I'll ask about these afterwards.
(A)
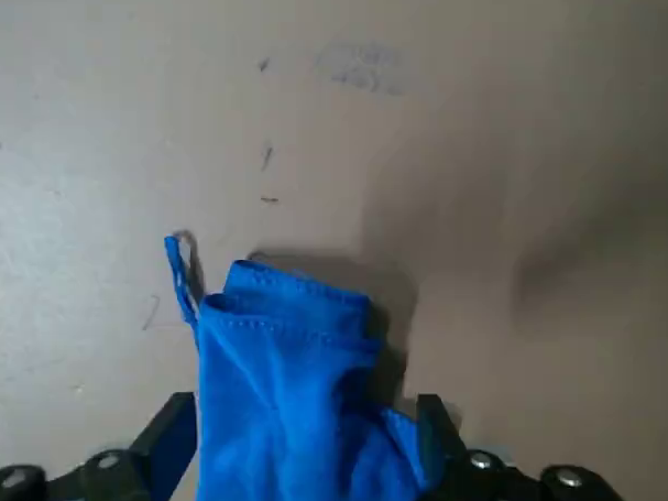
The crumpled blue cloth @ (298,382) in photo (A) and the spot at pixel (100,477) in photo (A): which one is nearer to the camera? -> the spot at pixel (100,477) in photo (A)
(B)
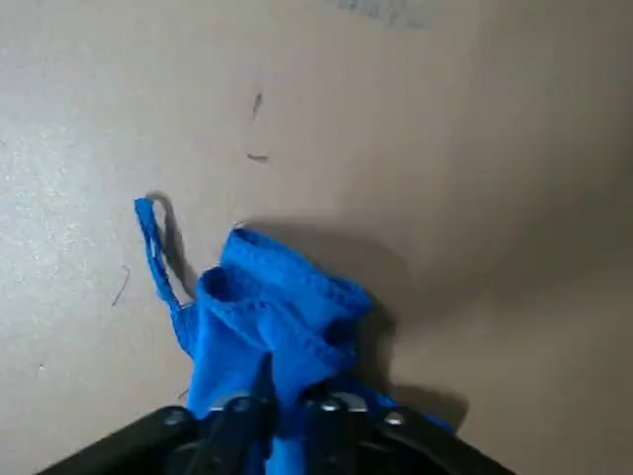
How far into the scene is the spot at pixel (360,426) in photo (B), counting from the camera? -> 100 millimeters
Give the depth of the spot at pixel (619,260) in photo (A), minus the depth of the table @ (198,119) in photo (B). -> 56 millimeters
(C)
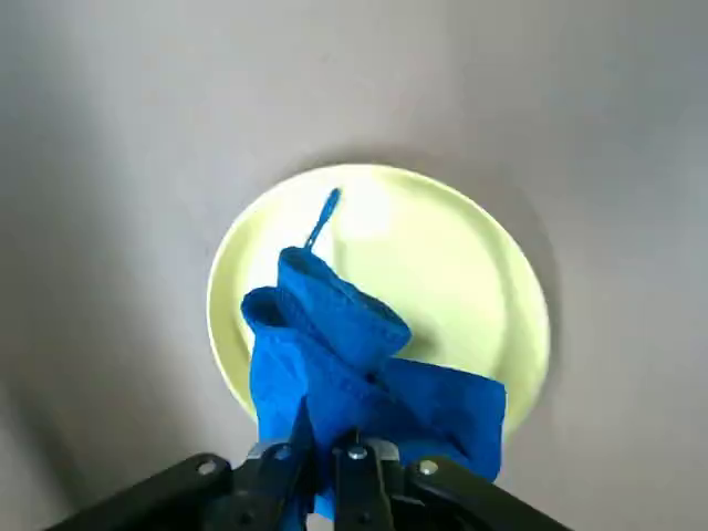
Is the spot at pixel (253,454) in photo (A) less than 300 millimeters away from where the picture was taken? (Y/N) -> Y
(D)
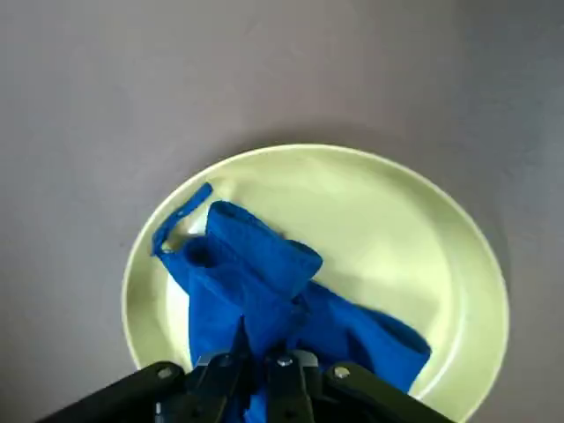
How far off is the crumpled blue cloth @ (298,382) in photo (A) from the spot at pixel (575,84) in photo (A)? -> 168 millimeters
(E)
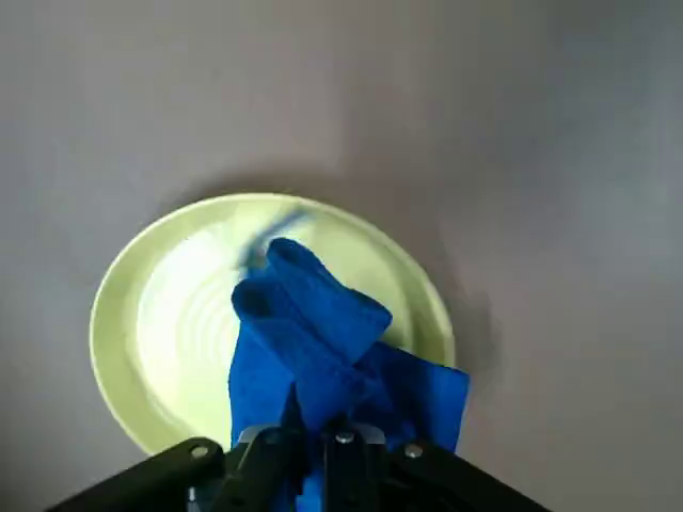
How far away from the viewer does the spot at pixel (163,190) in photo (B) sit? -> 147 millimeters
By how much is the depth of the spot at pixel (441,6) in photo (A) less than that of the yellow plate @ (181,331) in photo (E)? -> 55 millimeters
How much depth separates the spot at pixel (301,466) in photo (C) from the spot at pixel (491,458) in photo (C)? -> 60 millimeters
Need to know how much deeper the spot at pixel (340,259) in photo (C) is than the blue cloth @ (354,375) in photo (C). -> 111 millimeters
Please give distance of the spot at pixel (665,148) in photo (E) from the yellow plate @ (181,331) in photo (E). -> 252 millimeters
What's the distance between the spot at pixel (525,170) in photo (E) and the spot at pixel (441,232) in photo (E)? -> 48 millimeters
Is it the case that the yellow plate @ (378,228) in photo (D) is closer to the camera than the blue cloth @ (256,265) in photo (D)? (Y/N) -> N
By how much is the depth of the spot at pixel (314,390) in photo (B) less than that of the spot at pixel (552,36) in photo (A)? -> 47 millimeters
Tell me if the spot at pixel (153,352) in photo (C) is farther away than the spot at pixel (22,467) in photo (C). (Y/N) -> N
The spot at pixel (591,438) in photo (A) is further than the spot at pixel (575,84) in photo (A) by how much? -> 46 millimeters
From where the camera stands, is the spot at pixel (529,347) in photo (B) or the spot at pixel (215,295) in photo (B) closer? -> the spot at pixel (215,295) in photo (B)
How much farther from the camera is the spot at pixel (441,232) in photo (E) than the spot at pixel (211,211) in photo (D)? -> 41 millimeters
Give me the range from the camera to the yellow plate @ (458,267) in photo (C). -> 234 millimeters
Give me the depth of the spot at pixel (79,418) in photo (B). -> 185 millimeters
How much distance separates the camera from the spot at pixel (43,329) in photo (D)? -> 216 millimeters
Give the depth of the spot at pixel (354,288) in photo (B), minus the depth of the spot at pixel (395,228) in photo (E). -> -60 millimeters
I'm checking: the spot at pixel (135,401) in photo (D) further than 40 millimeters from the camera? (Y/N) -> Y
